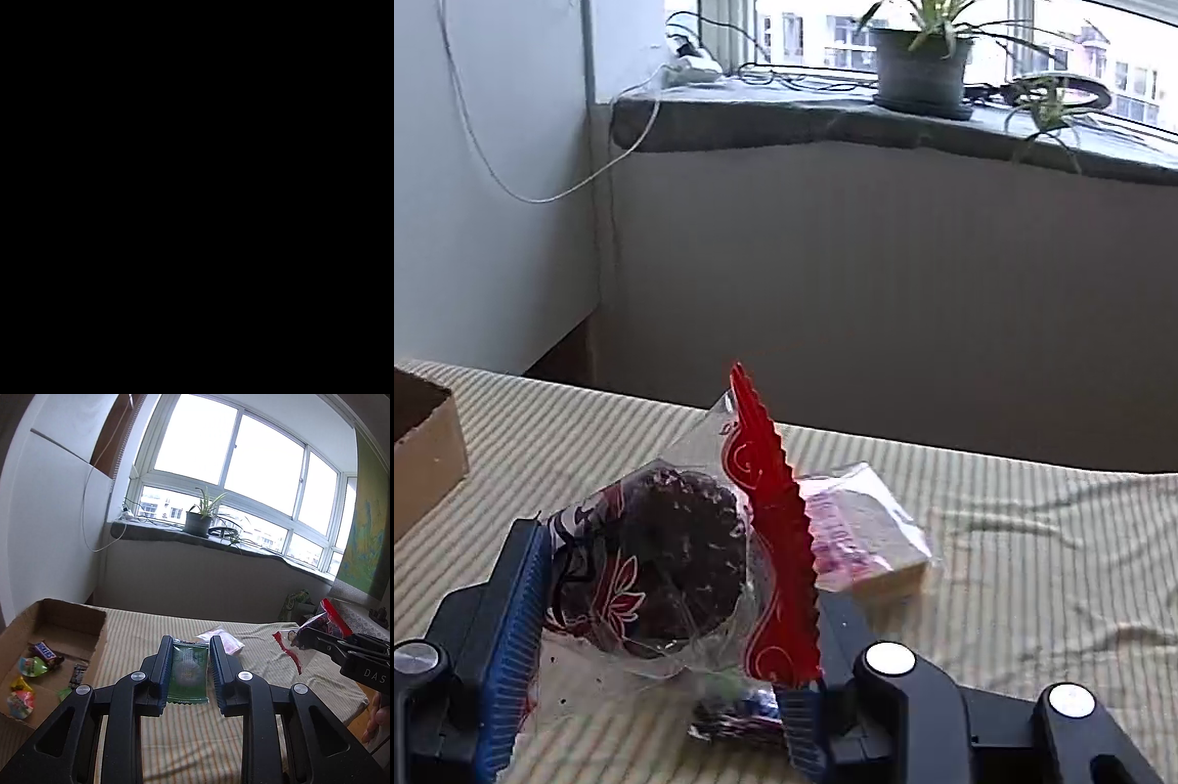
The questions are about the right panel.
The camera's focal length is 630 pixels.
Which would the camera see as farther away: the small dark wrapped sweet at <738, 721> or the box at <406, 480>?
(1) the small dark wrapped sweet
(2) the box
2
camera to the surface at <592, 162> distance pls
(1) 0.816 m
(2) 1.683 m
1
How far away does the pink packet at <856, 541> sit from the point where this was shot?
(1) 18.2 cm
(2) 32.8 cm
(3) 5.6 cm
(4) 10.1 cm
2
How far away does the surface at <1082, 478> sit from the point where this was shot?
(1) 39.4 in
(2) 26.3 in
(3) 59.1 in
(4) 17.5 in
4
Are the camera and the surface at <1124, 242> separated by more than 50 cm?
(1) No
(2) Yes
2
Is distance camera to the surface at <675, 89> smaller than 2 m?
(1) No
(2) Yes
2
